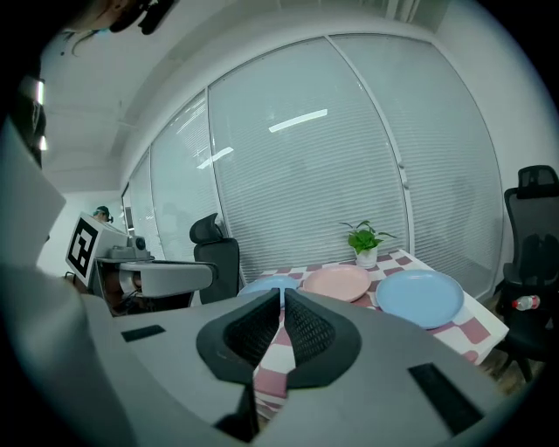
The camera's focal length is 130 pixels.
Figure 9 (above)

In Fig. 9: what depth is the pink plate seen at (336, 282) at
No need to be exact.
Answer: 49 centimetres
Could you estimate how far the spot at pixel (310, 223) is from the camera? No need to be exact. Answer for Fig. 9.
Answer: 72 centimetres
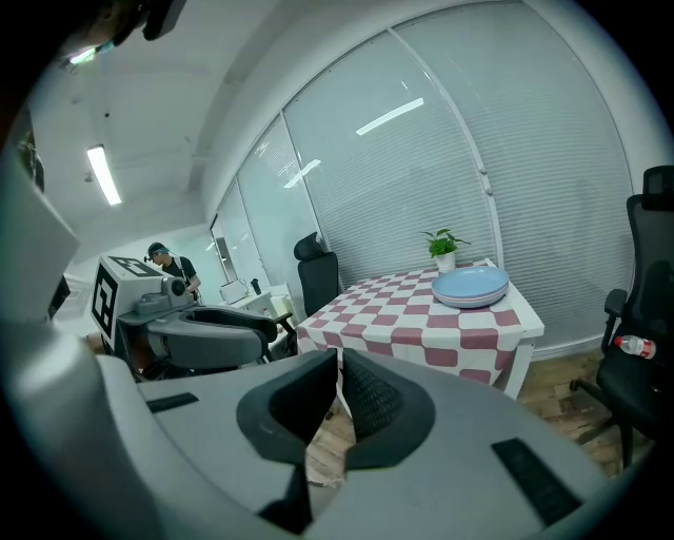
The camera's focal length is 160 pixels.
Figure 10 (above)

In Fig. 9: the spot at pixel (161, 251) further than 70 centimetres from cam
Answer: Yes
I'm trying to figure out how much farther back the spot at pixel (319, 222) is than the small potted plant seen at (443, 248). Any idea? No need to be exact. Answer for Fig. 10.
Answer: 57 centimetres
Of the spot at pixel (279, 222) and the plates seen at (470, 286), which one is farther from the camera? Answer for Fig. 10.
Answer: The spot at pixel (279, 222)
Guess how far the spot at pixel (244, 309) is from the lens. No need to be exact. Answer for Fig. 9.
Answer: 7 centimetres
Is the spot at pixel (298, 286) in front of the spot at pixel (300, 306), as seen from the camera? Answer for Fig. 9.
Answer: No
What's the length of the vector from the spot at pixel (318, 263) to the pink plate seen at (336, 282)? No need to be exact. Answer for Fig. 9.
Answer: 24 centimetres
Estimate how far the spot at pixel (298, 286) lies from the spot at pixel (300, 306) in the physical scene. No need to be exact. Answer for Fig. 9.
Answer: 47 centimetres
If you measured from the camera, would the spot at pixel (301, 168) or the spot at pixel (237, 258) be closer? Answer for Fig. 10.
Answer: The spot at pixel (301, 168)
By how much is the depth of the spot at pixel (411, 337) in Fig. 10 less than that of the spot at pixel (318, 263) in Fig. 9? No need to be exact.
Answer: 36 centimetres
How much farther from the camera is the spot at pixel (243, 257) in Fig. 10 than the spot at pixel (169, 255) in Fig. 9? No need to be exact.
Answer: 100 centimetres
